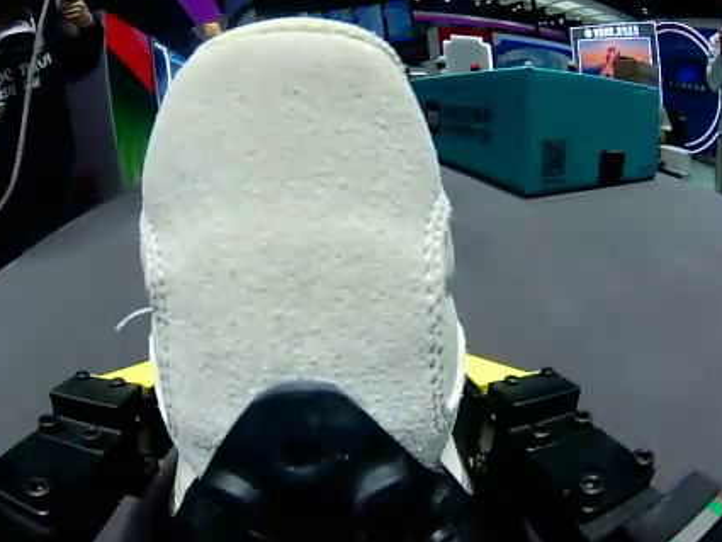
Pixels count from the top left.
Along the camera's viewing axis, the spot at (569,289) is 7.8 inches out.
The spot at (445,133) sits 20.5 inches from the camera.
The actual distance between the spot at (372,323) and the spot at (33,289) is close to 13.0 inches.
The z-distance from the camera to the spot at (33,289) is 8.7 inches.
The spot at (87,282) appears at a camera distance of 9.2 inches.
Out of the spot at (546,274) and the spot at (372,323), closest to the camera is the spot at (372,323).
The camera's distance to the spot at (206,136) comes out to 2.2 inches.
